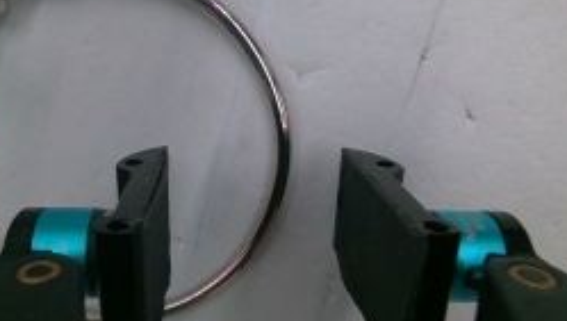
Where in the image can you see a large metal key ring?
[278,135]

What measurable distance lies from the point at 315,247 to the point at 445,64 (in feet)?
0.158

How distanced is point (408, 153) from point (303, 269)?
0.116 feet

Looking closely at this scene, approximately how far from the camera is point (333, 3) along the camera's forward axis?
0.106 m

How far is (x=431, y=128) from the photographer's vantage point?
112 mm

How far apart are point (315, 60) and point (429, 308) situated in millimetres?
57

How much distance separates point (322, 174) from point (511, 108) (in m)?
0.041

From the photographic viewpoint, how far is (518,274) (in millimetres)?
72

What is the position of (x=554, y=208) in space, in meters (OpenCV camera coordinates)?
(0.058, 0.010, 0.117)

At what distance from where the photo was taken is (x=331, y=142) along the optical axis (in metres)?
0.112

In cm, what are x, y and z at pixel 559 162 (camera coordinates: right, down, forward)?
(5.8, 0.1, 11.5)

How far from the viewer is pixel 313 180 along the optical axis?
0.113m

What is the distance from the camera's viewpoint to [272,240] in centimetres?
11.5

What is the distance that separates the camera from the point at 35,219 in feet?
0.235

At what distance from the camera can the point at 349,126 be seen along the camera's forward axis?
0.111 meters
